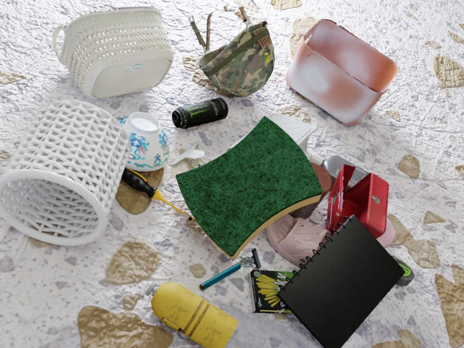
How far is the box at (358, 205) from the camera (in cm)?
118.8
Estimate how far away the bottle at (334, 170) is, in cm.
129.9
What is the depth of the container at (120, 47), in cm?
119.0
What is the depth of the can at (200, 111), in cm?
125.2
